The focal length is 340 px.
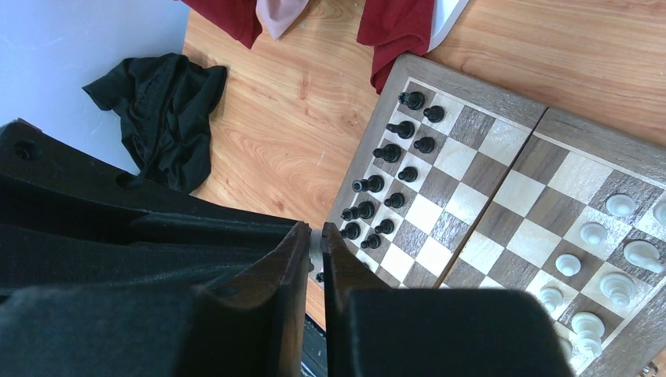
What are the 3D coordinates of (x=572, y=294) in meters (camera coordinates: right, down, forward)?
(0.188, 0.084, 0.259)

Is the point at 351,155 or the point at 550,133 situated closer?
the point at 550,133

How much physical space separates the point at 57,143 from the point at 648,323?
1.180ft

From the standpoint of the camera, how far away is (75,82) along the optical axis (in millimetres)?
567

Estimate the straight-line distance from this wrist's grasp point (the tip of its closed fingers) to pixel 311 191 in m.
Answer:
0.308

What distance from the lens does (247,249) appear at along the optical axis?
0.147 meters

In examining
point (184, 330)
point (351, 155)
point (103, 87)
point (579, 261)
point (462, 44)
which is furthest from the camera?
point (103, 87)

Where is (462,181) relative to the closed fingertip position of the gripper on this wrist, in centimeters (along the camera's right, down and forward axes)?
(12.5, -2.4, 15.5)

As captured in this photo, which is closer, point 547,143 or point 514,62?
point 547,143

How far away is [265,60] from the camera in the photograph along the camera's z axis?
0.492 m

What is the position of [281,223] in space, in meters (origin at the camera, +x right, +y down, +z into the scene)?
(-0.022, 0.017, 0.152)

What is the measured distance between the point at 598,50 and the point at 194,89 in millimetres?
530

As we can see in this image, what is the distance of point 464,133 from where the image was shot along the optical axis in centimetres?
29.9

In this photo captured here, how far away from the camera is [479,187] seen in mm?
295

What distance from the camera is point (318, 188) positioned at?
44.8cm

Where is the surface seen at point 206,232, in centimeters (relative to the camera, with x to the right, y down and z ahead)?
(-5.2, 1.9, 14.3)

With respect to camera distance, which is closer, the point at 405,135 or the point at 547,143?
the point at 547,143

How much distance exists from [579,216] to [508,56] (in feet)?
0.483

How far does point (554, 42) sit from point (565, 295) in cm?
20.5

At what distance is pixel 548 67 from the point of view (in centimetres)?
27.9

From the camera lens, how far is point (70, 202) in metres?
0.123

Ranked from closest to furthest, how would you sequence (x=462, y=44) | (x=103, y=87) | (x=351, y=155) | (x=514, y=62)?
(x=514, y=62) < (x=462, y=44) < (x=351, y=155) < (x=103, y=87)

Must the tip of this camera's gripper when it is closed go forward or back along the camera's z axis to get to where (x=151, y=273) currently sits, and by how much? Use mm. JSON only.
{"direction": "back", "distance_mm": 25}

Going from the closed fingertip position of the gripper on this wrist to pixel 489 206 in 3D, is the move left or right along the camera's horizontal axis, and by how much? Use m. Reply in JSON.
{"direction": "right", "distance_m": 0.144}

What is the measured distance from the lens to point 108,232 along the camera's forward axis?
13.4 cm

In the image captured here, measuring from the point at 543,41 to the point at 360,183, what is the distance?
19.6cm

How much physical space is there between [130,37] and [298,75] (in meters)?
0.357
